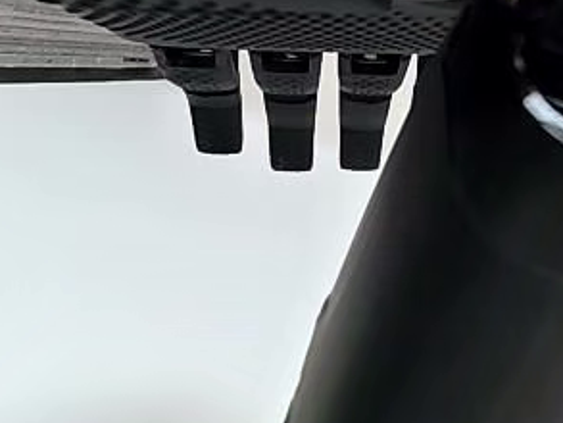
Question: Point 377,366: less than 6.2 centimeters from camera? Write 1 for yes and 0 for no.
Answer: 0

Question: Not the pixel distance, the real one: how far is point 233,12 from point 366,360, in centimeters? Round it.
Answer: 5 centimeters

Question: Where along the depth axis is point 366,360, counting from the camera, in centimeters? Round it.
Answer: 8 centimeters

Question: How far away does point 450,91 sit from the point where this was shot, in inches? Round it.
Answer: 3 inches

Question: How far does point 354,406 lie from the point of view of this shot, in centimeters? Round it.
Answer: 8 centimeters

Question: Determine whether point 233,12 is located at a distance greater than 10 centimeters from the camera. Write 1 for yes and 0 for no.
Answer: 0

